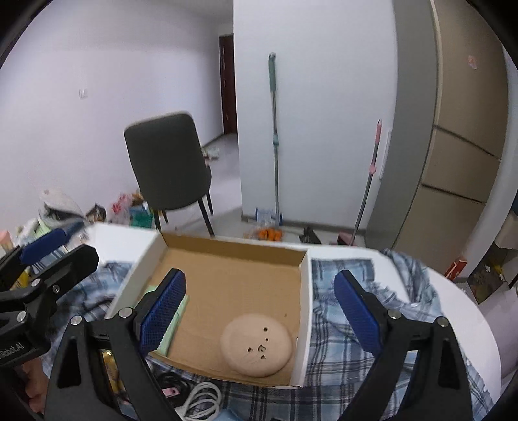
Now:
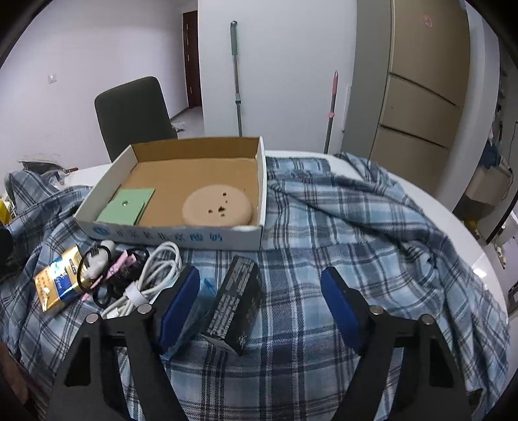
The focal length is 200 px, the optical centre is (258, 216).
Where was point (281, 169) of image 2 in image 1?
[325, 282]
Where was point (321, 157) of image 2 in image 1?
[366, 258]
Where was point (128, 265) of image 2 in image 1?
[171, 396]
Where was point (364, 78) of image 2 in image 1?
[406, 125]
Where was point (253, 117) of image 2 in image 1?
[290, 160]
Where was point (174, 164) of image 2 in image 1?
[208, 262]
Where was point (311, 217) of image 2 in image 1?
[347, 350]
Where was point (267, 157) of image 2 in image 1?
[311, 260]
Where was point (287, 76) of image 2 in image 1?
[327, 118]
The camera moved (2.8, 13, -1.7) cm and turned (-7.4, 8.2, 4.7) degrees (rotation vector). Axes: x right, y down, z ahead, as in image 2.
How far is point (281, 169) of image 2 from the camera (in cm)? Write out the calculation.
Match in image 1: (325, 282)
Lens distortion: too large to triangulate
Depth by eye ≈ 31.4 cm
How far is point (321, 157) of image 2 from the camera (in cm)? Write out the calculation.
Match in image 1: (366, 258)
Lens distortion: too large to triangulate
Depth by eye ≈ 35.3 cm
